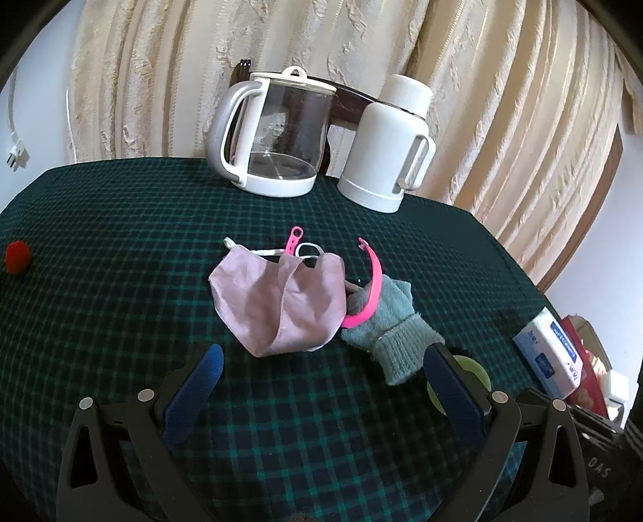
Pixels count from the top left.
With the teal knit glove at (390, 326) as zero, what's the depth of point (341, 89)?
Answer:
0.317m.
What's the camera depth reading for the white thermos jug at (385, 148)?
Answer:
0.354m.
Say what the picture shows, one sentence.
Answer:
A two-jaw gripper is over a dark green checked cloth with a pink fabric item, a grey-green knit item, a glass kettle and a white jug on it, with cream curtains behind.
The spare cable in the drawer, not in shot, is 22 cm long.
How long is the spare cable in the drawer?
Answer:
22 cm
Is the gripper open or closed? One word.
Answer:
Open
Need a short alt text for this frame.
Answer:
Gripper reaching over a checked cloth with small fabric items, a kettle and a jug.
